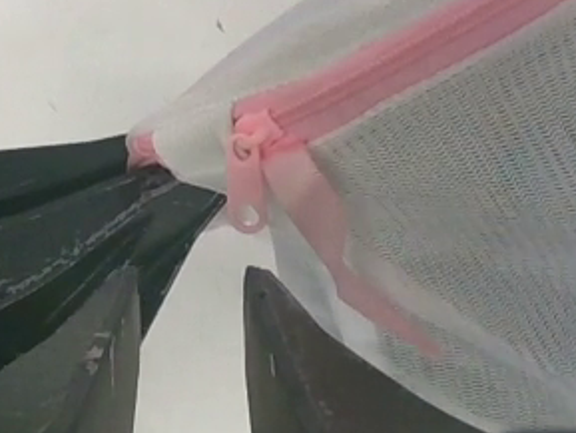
the point at [94, 168] z-depth = 181 mm
deeper of the point at [385, 92] and the point at [232, 6] = the point at [232, 6]
distance from camera to the point at [206, 350] = 411 mm
which nearer the point at [4, 188] vs the point at [46, 390] = the point at [46, 390]
